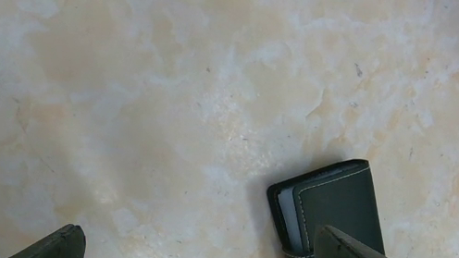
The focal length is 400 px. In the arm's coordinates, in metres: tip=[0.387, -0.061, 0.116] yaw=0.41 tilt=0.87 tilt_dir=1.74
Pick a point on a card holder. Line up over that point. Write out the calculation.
Card holder: at (323, 198)
Spot straight below the gripper: (152, 210)
Error right in the image ≈ 0.105 m
Error up in the image ≈ 0.007 m
Image right, in the arm's axes = (cos(yaw), sin(yaw)) = (cos(0.41), sin(0.41)) = (0.917, 0.399)
Image up, in the arm's axes = (-sin(yaw), cos(yaw)) = (-0.399, 0.917)
Move = error right × image right + error up × image up = 0.105 × (0.917, 0.399) + 0.007 × (-0.399, 0.917) = (0.093, 0.048) m
Goal = tip + move = (0.387, -0.061) + (0.093, 0.048) = (0.480, -0.013) m
Length of the move = √(0.093² + 0.048²) = 0.105 m
Already lined up (within 0.02 m)? 0.105 ≥ 0.02, so no
